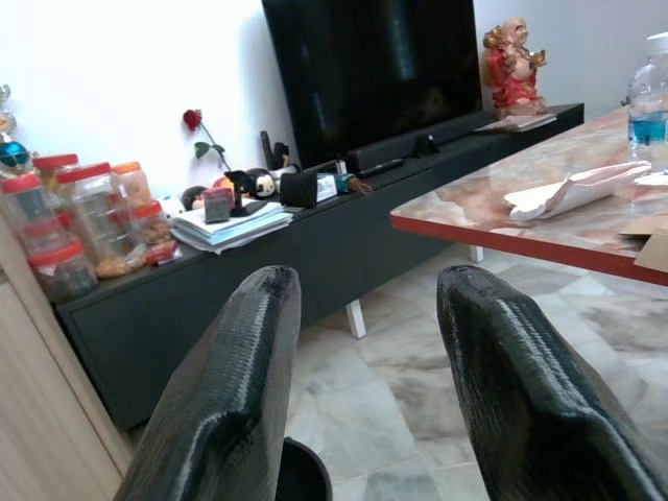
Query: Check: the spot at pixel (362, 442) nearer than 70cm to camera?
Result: No.
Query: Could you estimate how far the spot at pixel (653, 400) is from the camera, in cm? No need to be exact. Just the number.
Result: 102
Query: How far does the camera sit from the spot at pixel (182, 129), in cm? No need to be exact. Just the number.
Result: 135
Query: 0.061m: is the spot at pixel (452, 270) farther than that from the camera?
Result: Yes.
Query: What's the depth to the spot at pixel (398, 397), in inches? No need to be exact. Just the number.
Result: 48
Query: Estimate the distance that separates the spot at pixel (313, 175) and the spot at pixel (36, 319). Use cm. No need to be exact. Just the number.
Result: 72
